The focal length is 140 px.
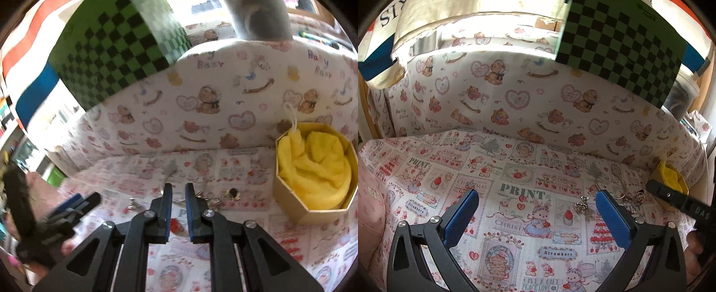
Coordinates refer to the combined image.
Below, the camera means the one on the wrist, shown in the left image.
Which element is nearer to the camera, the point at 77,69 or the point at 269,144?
the point at 77,69

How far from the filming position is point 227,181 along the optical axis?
6.55 inches

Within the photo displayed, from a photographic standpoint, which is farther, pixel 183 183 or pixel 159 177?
pixel 159 177

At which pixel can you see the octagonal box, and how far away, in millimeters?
(290, 195), 86 millimeters

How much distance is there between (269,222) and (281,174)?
0.178 feet

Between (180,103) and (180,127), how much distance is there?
0.138ft

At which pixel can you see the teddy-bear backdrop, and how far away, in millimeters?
(201, 107), 159 millimeters

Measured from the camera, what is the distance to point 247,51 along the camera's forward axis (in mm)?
91

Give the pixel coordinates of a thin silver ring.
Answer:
[179, 200]

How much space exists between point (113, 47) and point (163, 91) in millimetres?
82

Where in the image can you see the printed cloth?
[290, 235]

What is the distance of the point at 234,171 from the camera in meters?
0.170

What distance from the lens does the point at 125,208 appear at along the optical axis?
20.0cm

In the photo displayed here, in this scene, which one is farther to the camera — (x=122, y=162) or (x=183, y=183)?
(x=122, y=162)

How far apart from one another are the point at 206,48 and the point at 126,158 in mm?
266

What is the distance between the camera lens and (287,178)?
0.314ft

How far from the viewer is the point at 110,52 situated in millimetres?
100

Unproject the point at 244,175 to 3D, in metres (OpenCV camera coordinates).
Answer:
(0.086, 0.031, 0.160)

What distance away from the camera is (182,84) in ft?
0.464

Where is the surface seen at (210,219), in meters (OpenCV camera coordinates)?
(0.019, 0.039, 0.070)

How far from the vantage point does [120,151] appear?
0.300m
